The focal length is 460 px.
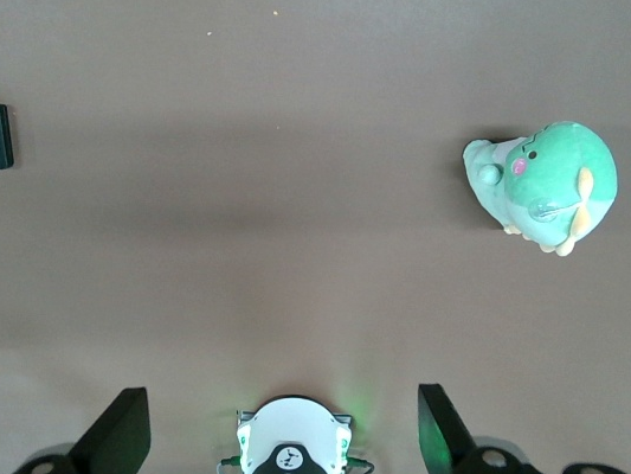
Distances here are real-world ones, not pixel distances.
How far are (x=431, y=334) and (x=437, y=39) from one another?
1.370 feet

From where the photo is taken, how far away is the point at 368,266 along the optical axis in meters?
0.658

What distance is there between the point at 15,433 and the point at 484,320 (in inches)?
31.79

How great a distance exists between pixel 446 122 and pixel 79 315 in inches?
23.65

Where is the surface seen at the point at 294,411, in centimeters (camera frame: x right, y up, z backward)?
(-3.3, -27.4, -72.4)

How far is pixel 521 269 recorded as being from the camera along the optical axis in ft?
2.154

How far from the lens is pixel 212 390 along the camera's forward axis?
74.8cm

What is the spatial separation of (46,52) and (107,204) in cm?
20.1

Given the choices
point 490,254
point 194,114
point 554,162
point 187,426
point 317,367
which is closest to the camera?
point 554,162

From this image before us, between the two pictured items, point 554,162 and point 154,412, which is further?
point 154,412

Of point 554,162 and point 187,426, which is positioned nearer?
point 554,162

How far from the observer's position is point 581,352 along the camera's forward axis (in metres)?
0.710

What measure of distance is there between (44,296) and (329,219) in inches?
17.53

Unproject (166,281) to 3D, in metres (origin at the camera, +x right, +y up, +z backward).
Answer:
(-0.218, -0.065, -0.671)

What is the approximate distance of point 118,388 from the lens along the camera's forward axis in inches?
29.47

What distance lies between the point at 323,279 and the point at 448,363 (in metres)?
0.245

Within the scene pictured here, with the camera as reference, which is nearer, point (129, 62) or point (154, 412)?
point (129, 62)

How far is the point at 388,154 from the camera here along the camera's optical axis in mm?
596

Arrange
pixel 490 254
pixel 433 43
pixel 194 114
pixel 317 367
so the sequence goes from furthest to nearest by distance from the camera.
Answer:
1. pixel 317 367
2. pixel 490 254
3. pixel 194 114
4. pixel 433 43

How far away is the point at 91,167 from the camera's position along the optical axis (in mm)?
607

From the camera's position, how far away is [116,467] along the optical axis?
0.411 feet

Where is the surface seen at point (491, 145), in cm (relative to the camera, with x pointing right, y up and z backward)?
(21.4, 11.1, -55.2)

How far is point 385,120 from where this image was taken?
22.80 inches
